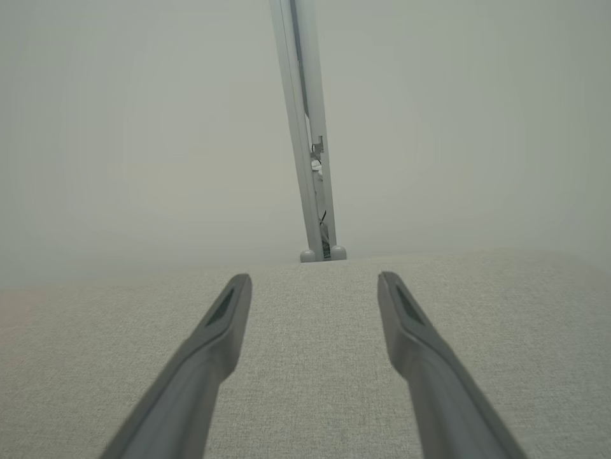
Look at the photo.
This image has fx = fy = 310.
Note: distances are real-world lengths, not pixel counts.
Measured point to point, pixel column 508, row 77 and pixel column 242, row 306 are 71.8 cm apart.
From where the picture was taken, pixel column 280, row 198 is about 72.8 cm away.
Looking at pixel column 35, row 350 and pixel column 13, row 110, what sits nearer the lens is pixel column 35, row 350.
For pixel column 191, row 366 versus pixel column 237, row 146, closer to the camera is pixel column 191, row 366.
